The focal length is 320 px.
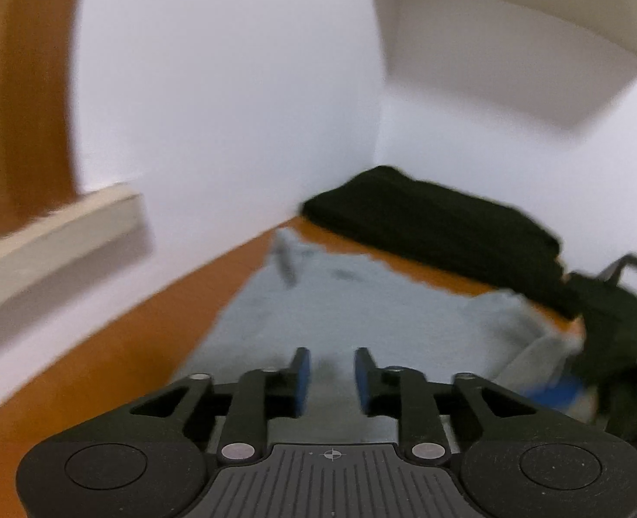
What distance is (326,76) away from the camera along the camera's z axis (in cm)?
37.8

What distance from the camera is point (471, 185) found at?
56.9 centimetres

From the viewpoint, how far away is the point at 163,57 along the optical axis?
0.619 feet

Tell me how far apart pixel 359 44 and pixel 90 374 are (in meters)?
0.521

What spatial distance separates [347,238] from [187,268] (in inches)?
7.64

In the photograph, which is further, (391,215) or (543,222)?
(543,222)

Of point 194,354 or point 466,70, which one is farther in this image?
point 466,70

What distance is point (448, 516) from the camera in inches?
1.46

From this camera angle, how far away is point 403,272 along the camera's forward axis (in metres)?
0.341

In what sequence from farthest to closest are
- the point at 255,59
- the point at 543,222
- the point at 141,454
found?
the point at 543,222
the point at 255,59
the point at 141,454

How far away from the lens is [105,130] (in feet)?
0.571

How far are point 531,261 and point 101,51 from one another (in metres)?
0.499

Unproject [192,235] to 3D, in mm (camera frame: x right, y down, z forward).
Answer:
(-118, -23, 285)

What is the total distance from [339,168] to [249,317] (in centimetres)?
32.7

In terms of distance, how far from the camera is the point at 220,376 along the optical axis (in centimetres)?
19.4

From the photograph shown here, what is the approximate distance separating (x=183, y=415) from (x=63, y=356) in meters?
0.206

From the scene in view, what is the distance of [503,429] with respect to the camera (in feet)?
0.190

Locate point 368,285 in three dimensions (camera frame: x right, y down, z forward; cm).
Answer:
(4.6, 2.4, 29.8)

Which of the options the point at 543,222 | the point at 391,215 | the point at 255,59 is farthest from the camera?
the point at 543,222

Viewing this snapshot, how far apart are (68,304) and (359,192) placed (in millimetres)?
399

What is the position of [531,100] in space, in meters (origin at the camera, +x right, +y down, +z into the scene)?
(0.374, -0.290, 0.434)

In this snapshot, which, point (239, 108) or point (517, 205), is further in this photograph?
point (517, 205)

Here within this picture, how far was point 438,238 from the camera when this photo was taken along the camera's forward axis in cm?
38.2
